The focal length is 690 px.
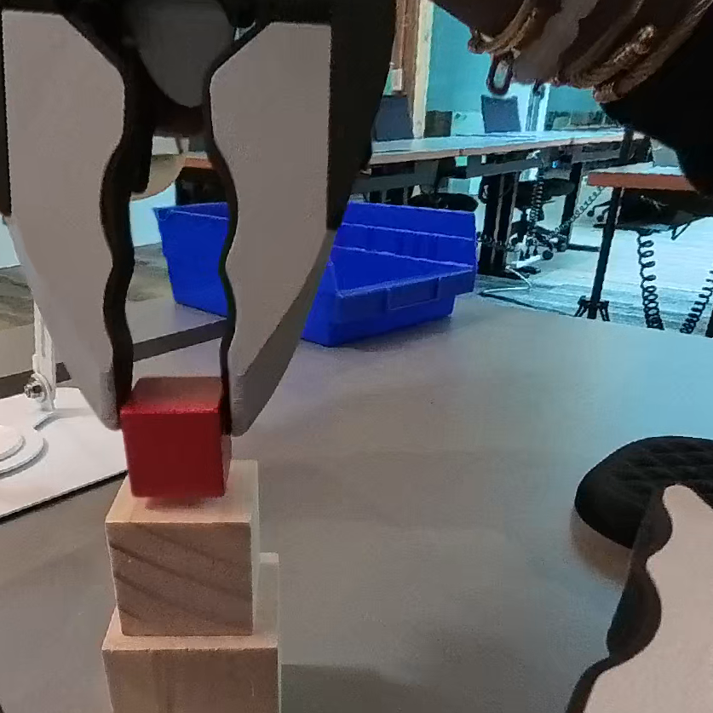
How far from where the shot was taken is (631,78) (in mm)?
263

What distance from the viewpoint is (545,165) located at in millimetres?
4408

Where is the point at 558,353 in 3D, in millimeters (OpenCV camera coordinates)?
(178, 3, 651)

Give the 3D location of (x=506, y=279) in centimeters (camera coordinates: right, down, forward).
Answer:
(89.7, -42.2, 453.1)

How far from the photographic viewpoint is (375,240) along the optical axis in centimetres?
85.0

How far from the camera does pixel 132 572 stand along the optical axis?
17.4 cm

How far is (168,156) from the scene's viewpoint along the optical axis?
0.443 metres

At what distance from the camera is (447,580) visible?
0.988 ft

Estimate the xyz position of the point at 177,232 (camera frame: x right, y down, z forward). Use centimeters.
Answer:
(-19.6, -12.8, 77.3)

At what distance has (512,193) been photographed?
456.7 centimetres

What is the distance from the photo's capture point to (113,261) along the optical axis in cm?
16.4

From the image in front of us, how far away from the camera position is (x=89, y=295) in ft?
0.537
